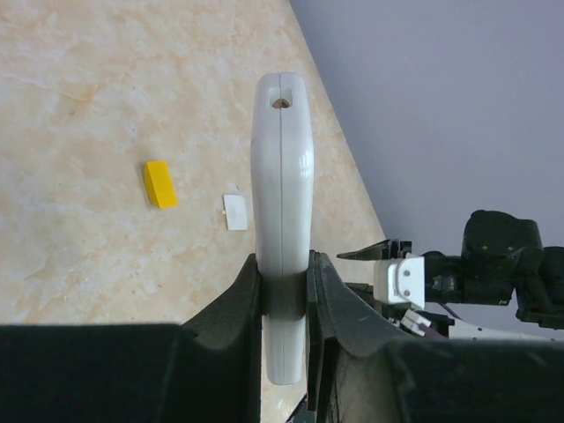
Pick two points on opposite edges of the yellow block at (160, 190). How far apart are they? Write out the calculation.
Physical size ≈ 5.3 cm
Edge pixels: (153, 162), (165, 207)
Size in the image = sqrt((165 - 153)^2 + (207 - 162)^2) = 47 px
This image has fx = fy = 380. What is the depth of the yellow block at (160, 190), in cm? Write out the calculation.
Distance from the camera = focal length * physical size / size in the image = 380 * 5.3 / 47 = 42.9 cm
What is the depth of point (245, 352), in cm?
7.5
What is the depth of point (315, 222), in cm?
66.4
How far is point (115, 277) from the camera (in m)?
0.371
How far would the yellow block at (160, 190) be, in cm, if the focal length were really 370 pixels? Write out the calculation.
Distance from the camera = focal length * physical size / size in the image = 370 * 5.3 / 47 = 41.7 cm
